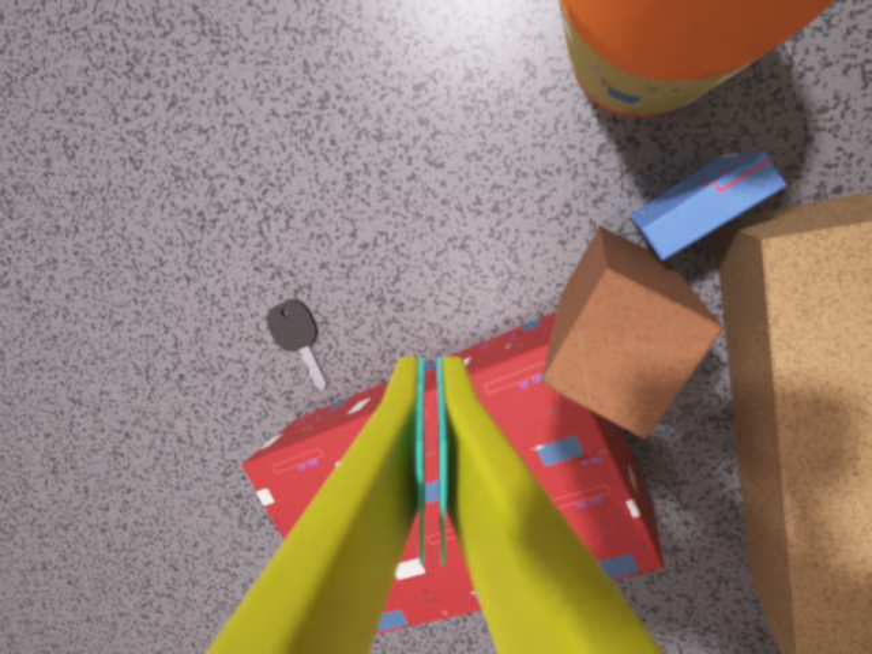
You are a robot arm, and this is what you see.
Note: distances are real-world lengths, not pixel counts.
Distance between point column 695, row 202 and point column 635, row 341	6.7 centimetres
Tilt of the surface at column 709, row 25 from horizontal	61°
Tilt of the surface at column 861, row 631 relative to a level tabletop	0°
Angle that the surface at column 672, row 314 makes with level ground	1°
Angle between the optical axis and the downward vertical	21°
